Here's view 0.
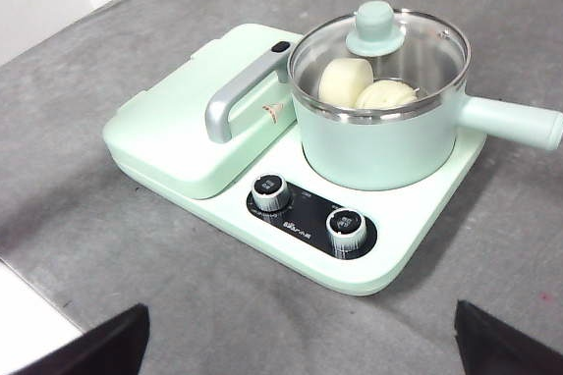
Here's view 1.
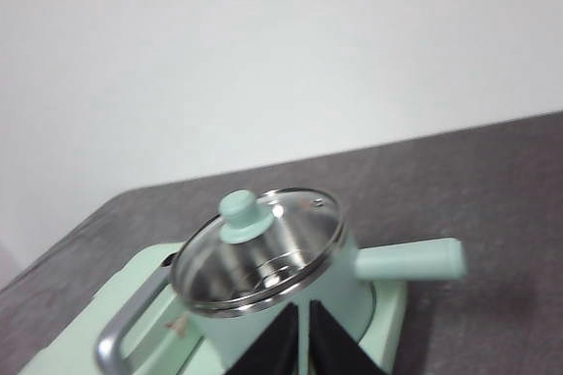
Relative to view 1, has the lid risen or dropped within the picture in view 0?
risen
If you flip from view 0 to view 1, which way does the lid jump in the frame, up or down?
down
